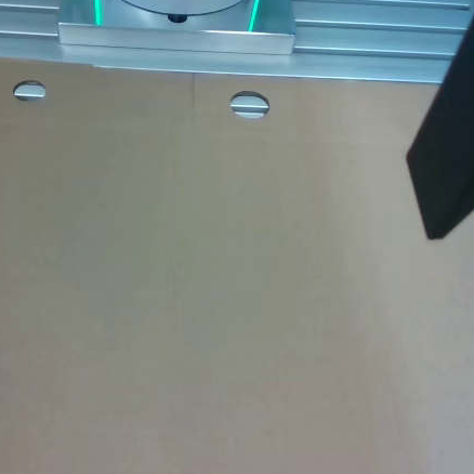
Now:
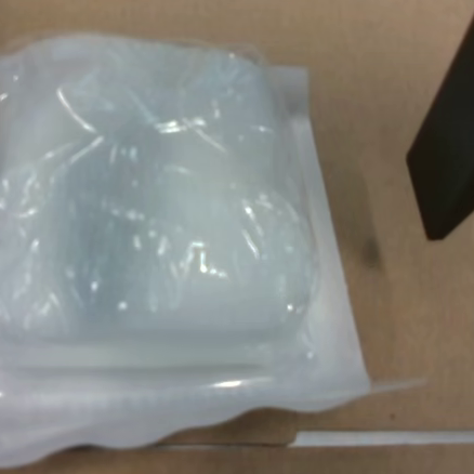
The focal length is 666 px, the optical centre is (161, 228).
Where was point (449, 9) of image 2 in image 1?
out of view
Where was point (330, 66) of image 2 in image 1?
out of view
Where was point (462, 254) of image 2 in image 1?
out of view
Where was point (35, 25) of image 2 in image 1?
out of view
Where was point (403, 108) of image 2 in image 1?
out of view
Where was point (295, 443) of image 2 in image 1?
out of view
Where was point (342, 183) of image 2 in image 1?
out of view
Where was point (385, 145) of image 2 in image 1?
out of view
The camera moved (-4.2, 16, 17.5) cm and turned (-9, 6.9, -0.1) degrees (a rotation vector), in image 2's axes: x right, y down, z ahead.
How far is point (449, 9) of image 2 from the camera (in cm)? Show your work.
In image 1: out of view, so can't triangulate
Depth ≈ 16.8 cm
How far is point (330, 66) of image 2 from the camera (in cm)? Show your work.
In image 1: out of view, so can't triangulate
Depth ≈ 15.1 cm
